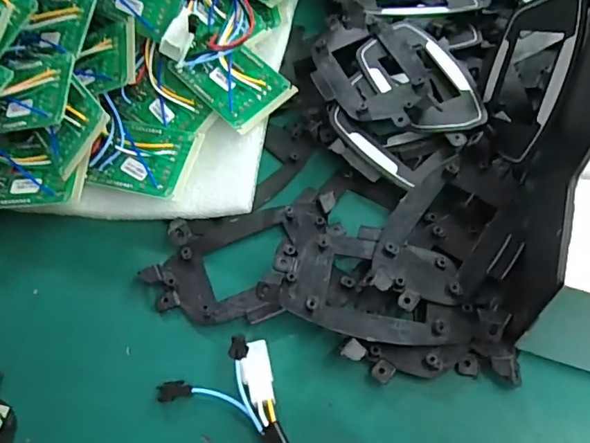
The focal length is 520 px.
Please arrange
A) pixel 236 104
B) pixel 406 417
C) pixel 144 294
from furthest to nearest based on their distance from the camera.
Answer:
pixel 236 104, pixel 144 294, pixel 406 417

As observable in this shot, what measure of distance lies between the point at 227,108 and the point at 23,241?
6.07 inches

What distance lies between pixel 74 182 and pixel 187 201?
7.2 centimetres

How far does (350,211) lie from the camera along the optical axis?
33.4cm

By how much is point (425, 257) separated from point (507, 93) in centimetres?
14.3

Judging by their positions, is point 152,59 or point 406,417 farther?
point 152,59

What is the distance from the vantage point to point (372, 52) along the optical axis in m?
0.367

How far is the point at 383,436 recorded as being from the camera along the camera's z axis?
0.258 m

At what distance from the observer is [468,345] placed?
27.0 centimetres

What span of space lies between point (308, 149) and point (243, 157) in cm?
5.4

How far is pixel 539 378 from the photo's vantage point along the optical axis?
0.265 metres

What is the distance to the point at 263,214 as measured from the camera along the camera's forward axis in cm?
34.0

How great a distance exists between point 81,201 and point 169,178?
0.186 ft

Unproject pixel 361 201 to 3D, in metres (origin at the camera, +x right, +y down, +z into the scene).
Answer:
(0.043, -0.013, 0.335)

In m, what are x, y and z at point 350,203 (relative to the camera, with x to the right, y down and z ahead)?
(0.036, -0.012, 0.335)

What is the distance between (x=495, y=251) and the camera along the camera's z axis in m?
0.295

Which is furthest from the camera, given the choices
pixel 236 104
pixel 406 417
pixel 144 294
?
pixel 236 104

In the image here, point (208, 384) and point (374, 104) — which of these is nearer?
point (208, 384)

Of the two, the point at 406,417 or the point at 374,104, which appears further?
the point at 374,104

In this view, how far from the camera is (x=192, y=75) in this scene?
353mm

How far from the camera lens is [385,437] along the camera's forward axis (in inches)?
10.15

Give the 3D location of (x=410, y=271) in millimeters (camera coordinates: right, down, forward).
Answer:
(65, 28, 293)

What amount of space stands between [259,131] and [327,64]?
0.251ft
